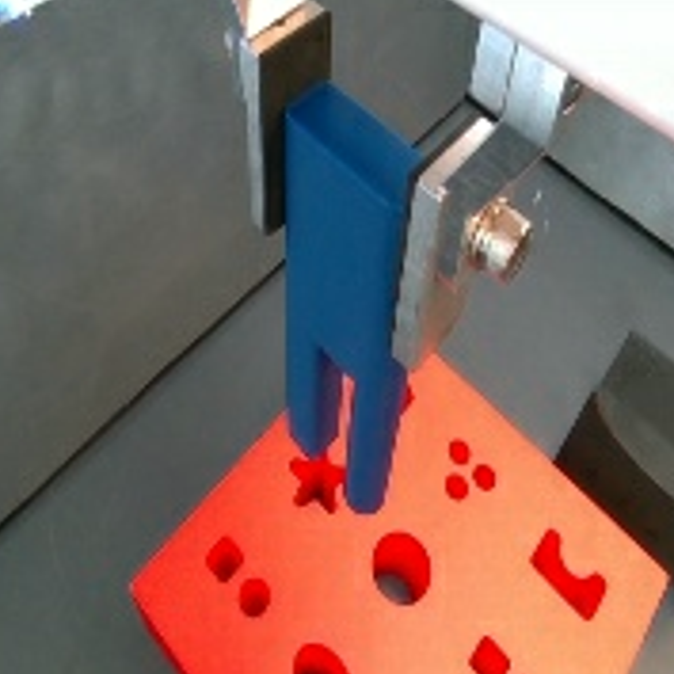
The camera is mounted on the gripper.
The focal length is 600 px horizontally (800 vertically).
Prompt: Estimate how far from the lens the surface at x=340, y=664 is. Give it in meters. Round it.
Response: 0.33 meters

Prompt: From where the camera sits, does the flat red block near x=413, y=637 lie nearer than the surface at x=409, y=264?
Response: No

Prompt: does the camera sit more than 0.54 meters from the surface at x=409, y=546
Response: No

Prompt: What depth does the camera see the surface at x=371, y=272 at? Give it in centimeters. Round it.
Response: 14 centimeters

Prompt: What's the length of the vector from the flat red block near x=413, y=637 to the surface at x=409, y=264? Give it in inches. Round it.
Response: 10 inches

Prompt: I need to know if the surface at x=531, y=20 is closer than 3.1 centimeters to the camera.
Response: No

